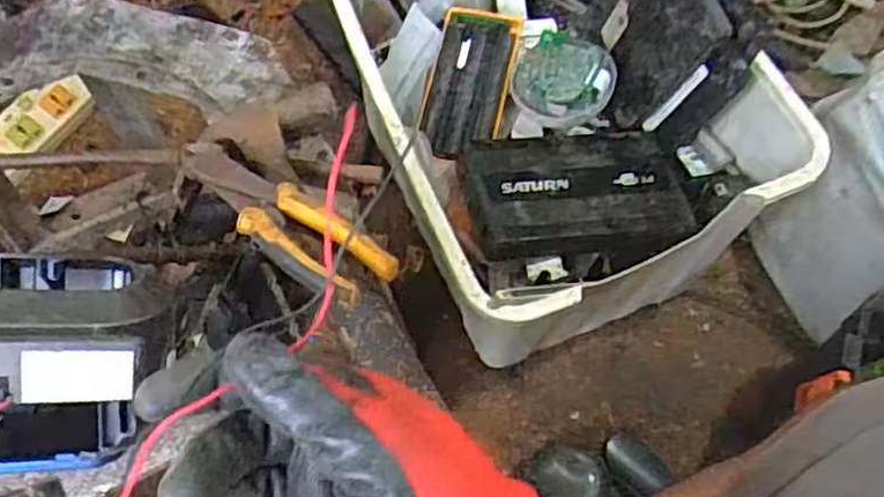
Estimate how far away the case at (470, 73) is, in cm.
73.7
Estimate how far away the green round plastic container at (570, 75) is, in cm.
71.0
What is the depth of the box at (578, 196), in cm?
65.9
